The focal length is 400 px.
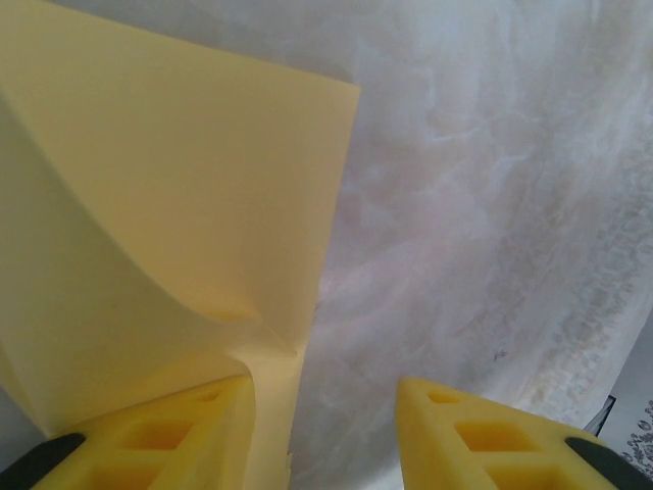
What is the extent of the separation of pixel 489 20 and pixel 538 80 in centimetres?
3.7

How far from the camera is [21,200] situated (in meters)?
0.053

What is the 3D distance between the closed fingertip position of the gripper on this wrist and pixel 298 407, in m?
0.018

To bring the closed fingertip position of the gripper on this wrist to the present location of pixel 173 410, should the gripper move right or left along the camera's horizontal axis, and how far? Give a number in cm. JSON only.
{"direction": "left", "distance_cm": 2.7}

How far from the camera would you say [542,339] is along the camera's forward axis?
9.19 inches

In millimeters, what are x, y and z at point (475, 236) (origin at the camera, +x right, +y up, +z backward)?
(53, 4, -136)

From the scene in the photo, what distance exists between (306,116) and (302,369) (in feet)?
0.206

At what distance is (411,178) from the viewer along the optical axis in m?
0.103

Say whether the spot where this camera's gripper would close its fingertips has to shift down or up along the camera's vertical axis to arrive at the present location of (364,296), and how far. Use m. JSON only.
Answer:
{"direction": "up", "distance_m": 0.021}

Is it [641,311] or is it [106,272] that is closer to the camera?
[106,272]

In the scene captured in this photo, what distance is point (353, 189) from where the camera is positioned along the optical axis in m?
0.092

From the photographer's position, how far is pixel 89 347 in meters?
0.065

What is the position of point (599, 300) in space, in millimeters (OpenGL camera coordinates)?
(205, -38, -291)

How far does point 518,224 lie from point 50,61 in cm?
15.3

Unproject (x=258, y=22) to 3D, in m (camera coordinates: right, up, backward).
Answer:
(-0.010, 0.036, -0.064)

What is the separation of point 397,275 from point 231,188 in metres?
0.061

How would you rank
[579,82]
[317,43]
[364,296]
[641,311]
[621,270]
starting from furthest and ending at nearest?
[641,311] → [621,270] → [579,82] → [364,296] → [317,43]

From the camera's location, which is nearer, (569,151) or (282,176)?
(282,176)

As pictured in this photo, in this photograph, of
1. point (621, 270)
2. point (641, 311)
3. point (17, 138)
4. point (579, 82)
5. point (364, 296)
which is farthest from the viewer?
point (641, 311)

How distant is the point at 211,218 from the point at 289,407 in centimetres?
5.7

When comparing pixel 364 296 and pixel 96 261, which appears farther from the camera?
pixel 364 296

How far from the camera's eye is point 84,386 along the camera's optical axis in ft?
0.219

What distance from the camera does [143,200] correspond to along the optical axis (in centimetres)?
6.2

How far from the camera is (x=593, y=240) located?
8.89 inches

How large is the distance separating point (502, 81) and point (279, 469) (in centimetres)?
12.6

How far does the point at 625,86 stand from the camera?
0.173m

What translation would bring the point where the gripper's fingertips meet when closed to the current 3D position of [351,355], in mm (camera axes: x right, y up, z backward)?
(8, 3, -22)
